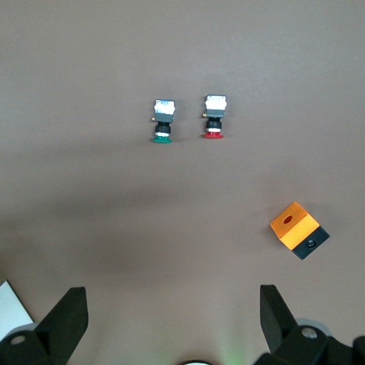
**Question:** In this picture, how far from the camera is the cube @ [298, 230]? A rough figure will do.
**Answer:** 0.54 meters

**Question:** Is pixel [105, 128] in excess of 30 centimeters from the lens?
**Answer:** yes

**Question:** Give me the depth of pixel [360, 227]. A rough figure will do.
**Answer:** 0.61 meters

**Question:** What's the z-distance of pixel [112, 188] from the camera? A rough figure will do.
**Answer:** 0.60 meters

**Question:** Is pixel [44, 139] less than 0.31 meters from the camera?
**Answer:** no

